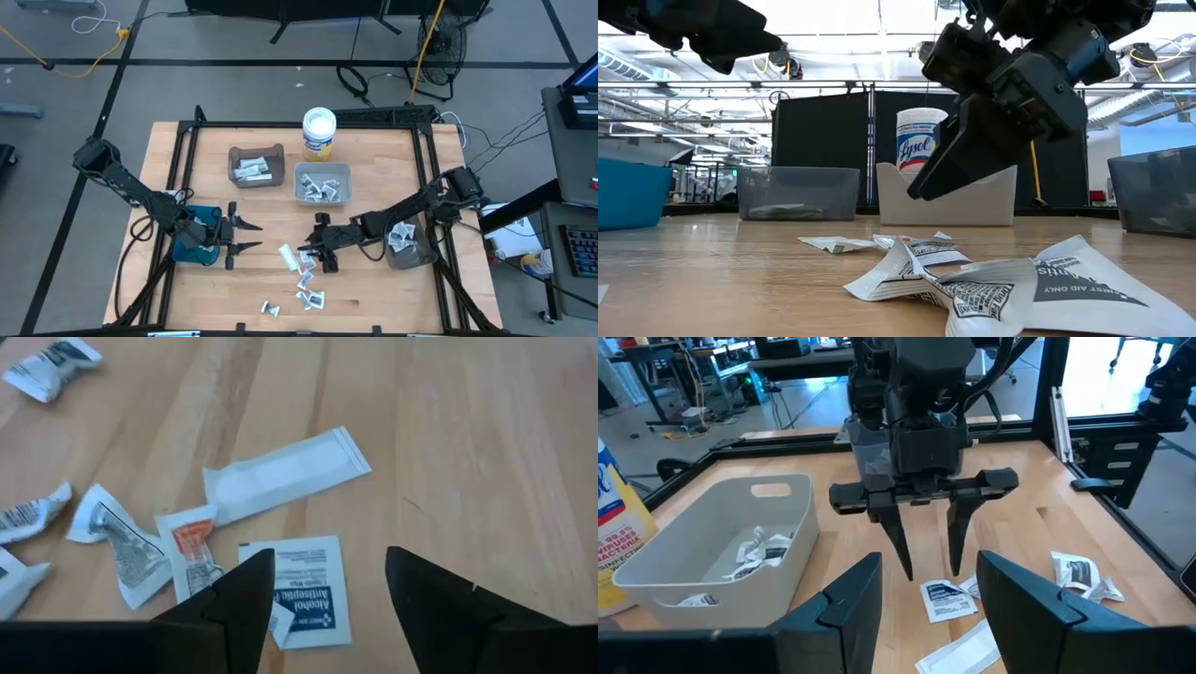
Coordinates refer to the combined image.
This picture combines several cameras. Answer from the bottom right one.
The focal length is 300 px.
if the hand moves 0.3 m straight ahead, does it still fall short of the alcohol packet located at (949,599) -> No
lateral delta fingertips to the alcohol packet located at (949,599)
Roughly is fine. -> It's 0.04 m right.
